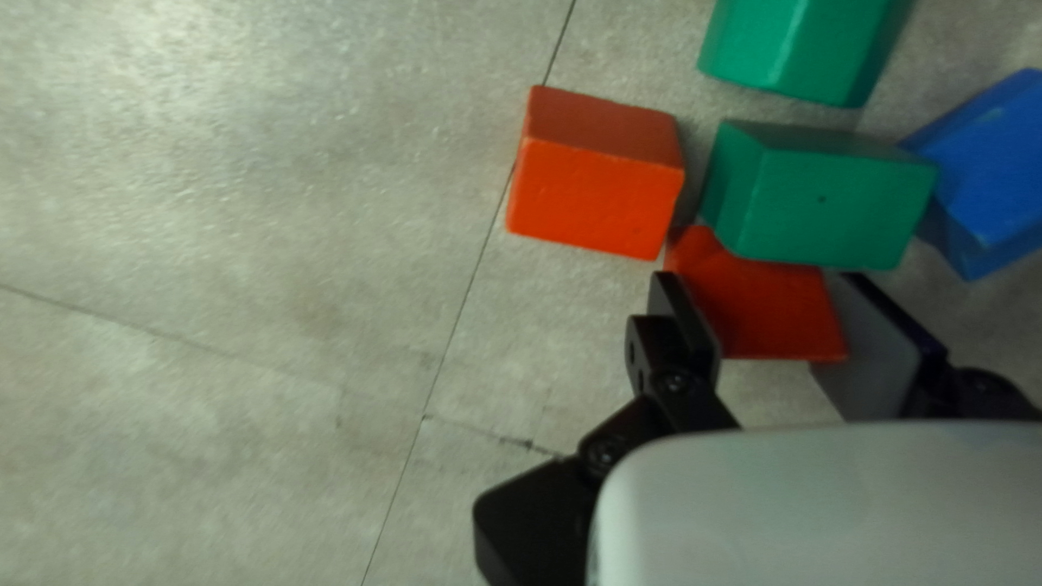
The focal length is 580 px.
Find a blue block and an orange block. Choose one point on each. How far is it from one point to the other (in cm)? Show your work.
Blue block: at (993, 173), depth ≈ 13.4 cm
Orange block: at (591, 201), depth ≈ 14.0 cm
Difference across the image ≈ 9.2 cm
Depth difference = 14.0 − 13.4 = 0.6 cm
Distance = √(difference across the image² + depth difference²) = √(9.2² + 0.6²) = 9.2 cm
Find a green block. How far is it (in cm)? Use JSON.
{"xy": [825, 211], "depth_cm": 13.3}
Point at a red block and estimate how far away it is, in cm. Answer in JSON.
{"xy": [776, 319], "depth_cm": 15.0}
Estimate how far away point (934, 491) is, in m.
0.072
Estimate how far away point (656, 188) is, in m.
0.137
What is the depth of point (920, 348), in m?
0.120
